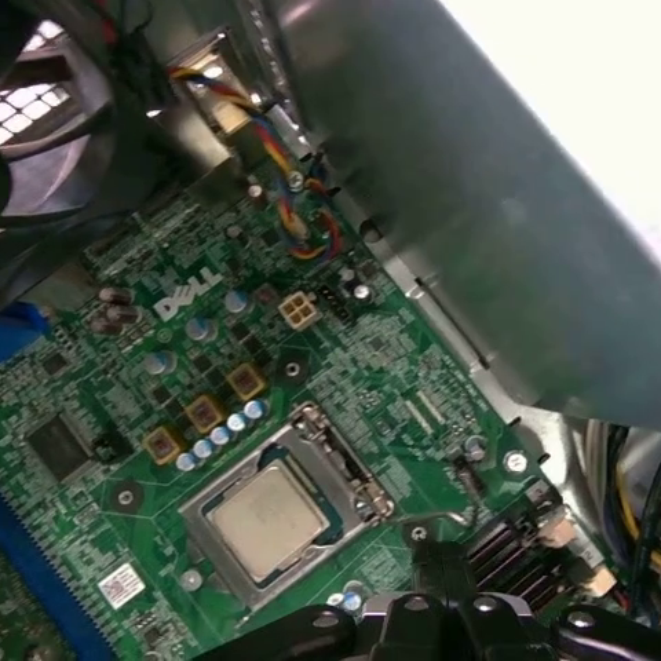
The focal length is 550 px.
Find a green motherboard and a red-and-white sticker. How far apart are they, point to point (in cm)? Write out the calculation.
Green motherboard: at (88, 427), depth ≈ 19.7 cm
Red-and-white sticker: at (121, 584), depth ≈ 19.3 cm
Offset across the image ≈ 5.7 cm
Depth offset = 19.7 - 19.3 = 0.4 cm
Distance = √(offset across the image² + depth offset²) = √(5.7² + 0.4²) = 5.7 cm
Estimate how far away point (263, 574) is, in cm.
19.1
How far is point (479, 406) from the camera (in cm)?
20.2
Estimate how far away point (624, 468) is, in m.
0.208
